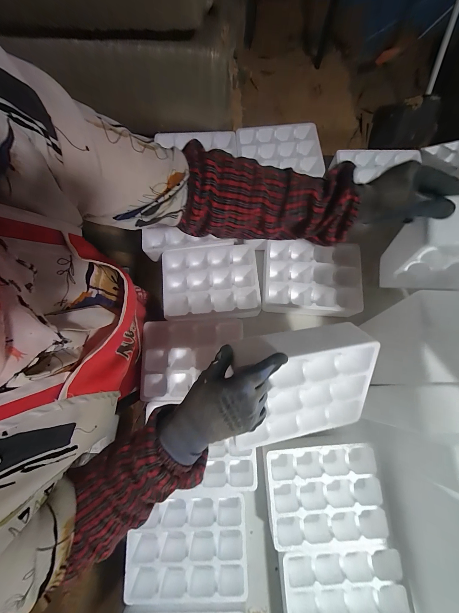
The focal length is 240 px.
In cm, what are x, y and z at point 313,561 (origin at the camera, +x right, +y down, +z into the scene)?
(17.1, 51.9, 49.4)

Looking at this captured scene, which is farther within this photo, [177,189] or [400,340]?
[400,340]

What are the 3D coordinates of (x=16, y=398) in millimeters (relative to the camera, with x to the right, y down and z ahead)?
(-168, 73, 191)

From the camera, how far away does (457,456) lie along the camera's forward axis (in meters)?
0.370

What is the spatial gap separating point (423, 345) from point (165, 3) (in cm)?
83.3

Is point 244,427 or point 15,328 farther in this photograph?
point 244,427

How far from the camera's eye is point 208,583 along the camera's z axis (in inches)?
19.20

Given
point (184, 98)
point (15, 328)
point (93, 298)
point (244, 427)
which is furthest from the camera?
point (184, 98)

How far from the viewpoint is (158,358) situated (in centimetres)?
61.2

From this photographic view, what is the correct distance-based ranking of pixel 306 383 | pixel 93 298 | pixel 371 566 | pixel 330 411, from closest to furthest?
1. pixel 93 298
2. pixel 306 383
3. pixel 330 411
4. pixel 371 566

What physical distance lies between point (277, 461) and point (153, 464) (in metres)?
0.418

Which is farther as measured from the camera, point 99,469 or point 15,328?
point 99,469

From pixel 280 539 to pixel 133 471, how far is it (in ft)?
1.359

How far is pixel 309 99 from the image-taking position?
1.358 m

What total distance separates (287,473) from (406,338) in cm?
39.5

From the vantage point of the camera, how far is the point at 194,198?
32.5 cm

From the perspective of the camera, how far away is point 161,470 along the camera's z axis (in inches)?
10.57

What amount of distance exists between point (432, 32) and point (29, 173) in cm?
252.5

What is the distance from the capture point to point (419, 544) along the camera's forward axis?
432 mm

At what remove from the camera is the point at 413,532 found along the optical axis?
442mm

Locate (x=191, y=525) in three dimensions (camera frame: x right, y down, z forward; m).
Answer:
(-0.080, 0.458, 0.506)

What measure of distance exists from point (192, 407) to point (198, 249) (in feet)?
1.467

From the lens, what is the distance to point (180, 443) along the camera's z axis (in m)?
0.283
